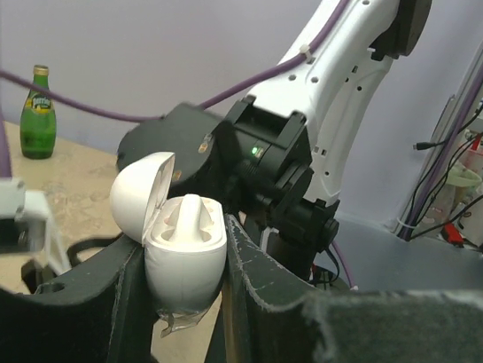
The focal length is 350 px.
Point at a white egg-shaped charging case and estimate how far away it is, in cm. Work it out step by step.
Location: (181, 229)
Endpoints: (140, 159), (212, 301)
Apparent span = √((212 - 140)² + (301 - 159)²) = 159 px
Real span ≈ 5.1 cm
Depth = focal length × real span / apparent span = 350 × 5.1 / 159 = 11.2 cm
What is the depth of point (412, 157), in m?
0.708
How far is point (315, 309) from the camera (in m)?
0.032
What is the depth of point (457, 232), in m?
0.764
